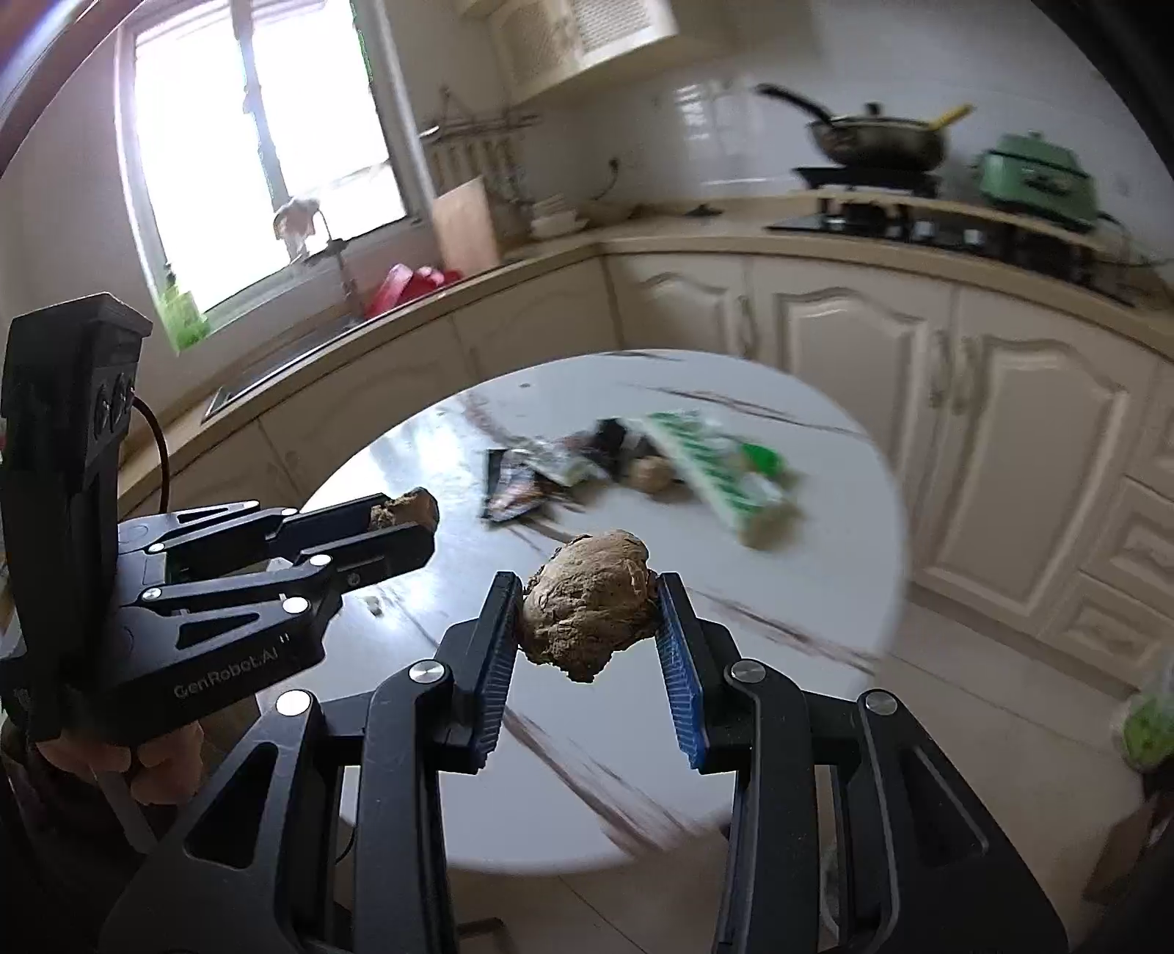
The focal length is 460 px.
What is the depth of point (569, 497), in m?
0.348
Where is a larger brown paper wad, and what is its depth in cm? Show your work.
Pixel: (589, 600)
Edges: (525, 652), (647, 561)
Size in the image = √((647 − 525)² + (652 − 561)²) = 152 px
True size ≈ 3.8 cm
Distance = focal length × true size ÷ size in the image = 460 × 3.8 ÷ 152 = 11.5 cm
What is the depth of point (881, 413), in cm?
70.2
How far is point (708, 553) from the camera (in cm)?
26.6
